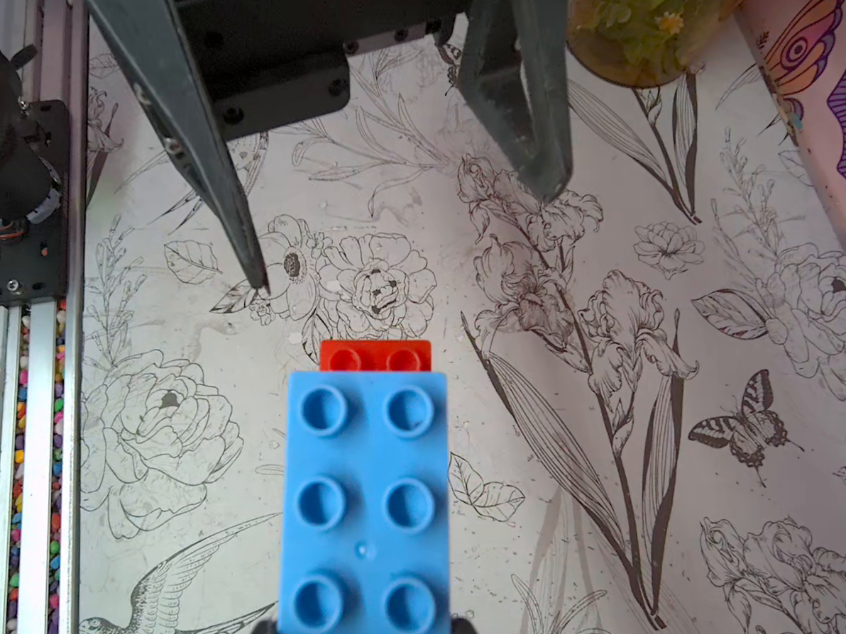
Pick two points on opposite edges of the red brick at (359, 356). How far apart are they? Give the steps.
Actual size ≈ 3.0 cm
Edge pixels: (319, 356), (431, 356)
Apparent size = 431 - 319 = 112 px
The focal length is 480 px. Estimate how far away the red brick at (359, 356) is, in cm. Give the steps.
Depth = focal length × actual size / apparent size = 480 × 3.0 / 112 = 12.9 cm
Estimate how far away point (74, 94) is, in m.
0.478
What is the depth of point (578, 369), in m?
0.414
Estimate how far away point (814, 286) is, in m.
0.439
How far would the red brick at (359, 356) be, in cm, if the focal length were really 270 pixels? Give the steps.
Depth = focal length × actual size / apparent size = 270 × 3.0 / 112 = 7.2 cm
